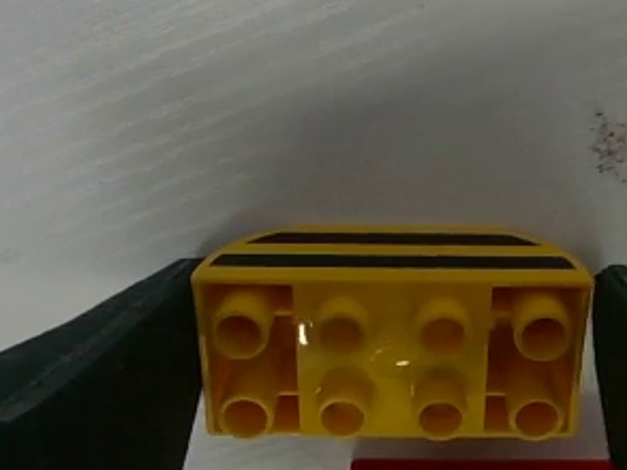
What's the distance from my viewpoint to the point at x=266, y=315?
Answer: roughly 13.4cm
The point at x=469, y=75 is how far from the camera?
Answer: roughly 13.1cm
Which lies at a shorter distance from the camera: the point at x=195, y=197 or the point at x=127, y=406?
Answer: the point at x=127, y=406
